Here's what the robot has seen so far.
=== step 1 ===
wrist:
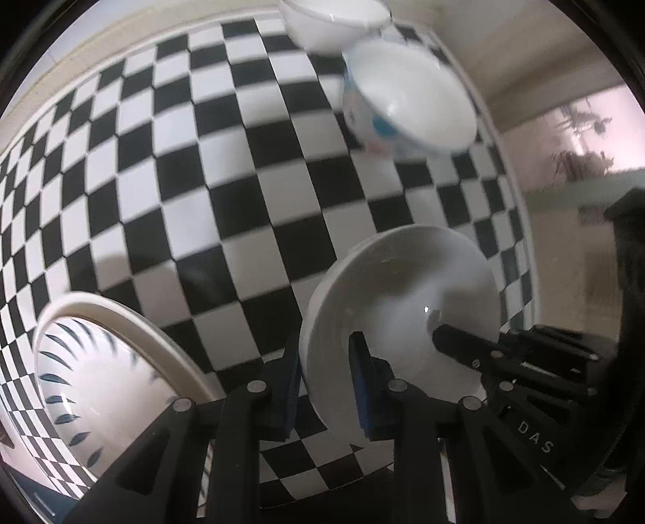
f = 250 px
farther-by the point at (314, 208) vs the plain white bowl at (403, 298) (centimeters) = 3
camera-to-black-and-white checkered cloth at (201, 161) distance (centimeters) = 15
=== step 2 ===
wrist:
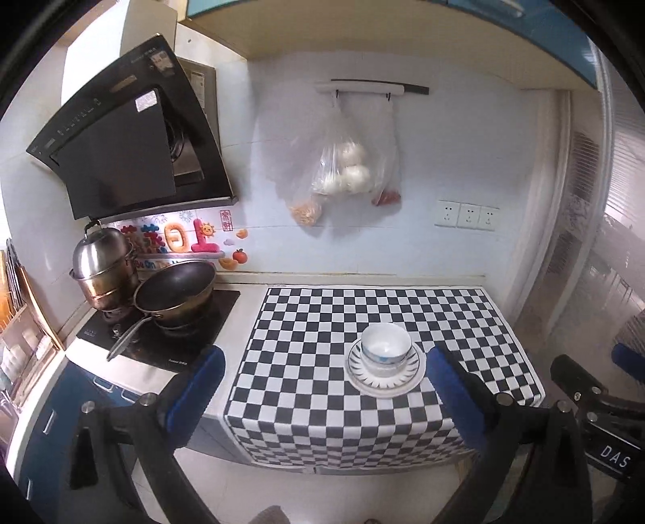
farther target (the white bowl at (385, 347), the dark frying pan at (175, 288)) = dark frying pan
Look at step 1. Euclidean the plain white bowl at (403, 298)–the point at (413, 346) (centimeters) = 3
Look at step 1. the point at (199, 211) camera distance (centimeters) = 15
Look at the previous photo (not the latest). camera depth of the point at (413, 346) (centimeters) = 15
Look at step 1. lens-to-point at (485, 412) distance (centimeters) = 6
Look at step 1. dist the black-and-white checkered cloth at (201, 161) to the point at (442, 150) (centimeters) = 17
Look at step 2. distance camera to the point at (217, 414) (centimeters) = 45
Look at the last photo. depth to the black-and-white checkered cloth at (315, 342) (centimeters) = 64
